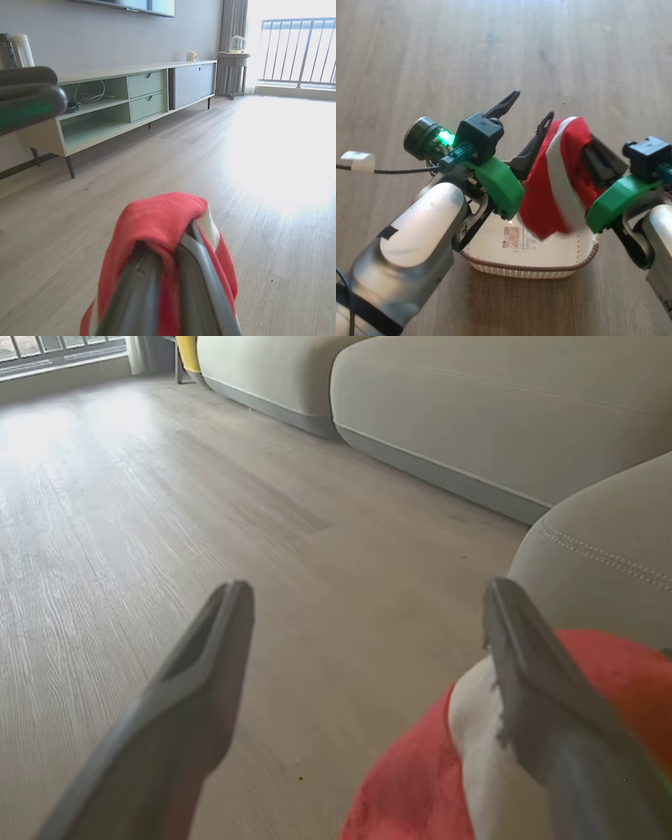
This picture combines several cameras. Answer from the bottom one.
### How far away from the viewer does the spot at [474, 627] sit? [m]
1.035 m

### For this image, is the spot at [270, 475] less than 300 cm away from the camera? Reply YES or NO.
YES

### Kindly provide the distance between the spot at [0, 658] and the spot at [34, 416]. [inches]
83.3 in

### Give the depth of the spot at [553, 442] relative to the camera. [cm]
106.4 cm

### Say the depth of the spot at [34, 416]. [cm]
286.9 cm

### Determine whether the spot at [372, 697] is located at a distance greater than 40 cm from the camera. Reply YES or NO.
YES

